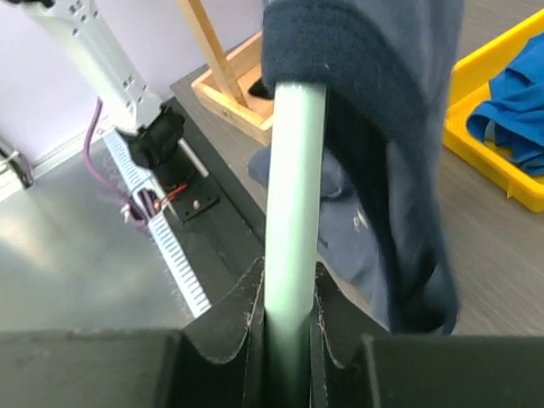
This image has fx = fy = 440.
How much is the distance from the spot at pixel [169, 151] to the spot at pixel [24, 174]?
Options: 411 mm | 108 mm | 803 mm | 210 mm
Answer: 411 mm
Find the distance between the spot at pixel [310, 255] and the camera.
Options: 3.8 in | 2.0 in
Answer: 3.8 in
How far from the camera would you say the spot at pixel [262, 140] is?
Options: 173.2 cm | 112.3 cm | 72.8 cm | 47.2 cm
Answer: 72.8 cm
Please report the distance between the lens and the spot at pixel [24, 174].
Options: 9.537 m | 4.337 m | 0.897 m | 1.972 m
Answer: 0.897 m
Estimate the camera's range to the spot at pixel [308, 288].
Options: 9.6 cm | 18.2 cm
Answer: 9.6 cm
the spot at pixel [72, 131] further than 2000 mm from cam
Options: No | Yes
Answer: No
